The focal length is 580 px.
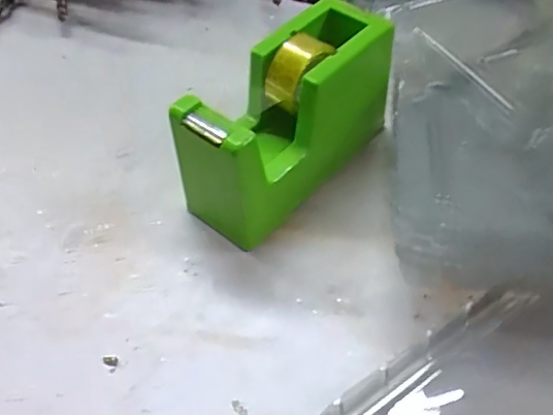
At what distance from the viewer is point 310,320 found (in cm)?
29.1

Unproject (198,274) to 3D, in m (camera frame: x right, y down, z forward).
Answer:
(-0.041, 0.035, 0.309)

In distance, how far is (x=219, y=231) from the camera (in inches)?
12.89

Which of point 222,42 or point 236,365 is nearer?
point 236,365

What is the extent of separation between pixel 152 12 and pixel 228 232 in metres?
0.24

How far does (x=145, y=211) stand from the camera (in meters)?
0.34

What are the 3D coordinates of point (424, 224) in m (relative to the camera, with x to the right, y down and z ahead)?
(0.066, 0.008, 0.257)

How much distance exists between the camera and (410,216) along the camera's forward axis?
0.26 metres

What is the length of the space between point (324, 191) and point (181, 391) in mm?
138

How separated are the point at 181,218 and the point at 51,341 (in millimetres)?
95

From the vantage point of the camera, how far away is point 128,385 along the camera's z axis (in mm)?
273

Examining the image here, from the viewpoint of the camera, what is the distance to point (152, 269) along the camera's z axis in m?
0.31

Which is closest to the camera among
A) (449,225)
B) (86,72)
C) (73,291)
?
(449,225)

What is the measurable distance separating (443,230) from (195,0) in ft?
0.98

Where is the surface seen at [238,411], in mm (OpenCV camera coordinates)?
(-17, 92, 263)

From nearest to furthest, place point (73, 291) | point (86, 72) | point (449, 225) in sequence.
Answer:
point (449, 225)
point (73, 291)
point (86, 72)

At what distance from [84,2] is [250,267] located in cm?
30.7

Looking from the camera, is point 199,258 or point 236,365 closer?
point 236,365

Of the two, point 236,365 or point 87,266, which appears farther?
point 87,266

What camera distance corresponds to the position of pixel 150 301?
0.30m

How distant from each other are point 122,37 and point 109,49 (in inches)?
0.75

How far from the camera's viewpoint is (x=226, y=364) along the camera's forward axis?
277mm

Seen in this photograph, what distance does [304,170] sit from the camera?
0.32 meters
